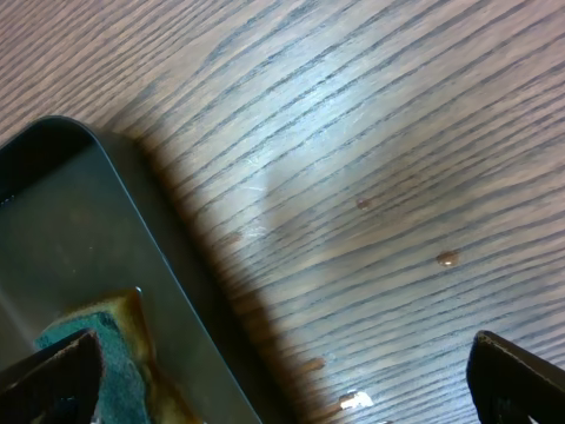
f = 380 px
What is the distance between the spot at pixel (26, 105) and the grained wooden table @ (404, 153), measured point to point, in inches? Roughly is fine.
8 inches.
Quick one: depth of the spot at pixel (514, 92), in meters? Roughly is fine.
0.17 meters.
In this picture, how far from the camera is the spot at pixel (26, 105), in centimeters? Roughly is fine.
21 centimeters.
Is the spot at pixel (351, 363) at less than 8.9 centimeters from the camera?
No.
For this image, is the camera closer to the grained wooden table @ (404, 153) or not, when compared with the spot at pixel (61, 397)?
No.
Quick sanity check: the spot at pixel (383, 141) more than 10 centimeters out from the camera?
Yes.
